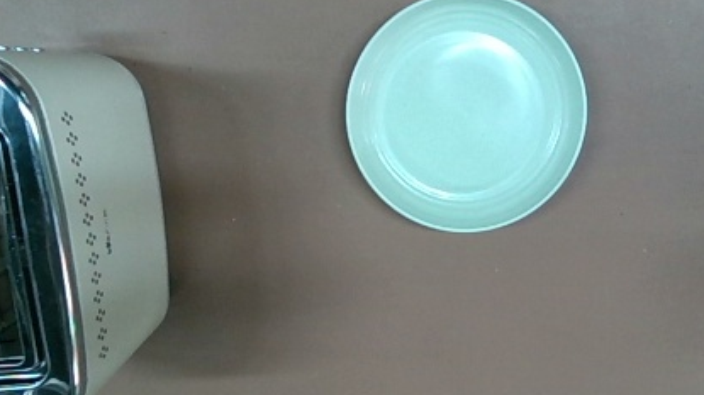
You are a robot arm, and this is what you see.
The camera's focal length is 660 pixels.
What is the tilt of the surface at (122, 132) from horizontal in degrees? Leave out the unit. 90
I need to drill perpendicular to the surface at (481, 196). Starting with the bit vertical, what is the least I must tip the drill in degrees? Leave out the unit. 14
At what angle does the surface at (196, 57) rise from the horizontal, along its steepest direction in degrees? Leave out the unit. 0
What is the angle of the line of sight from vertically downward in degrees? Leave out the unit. 12
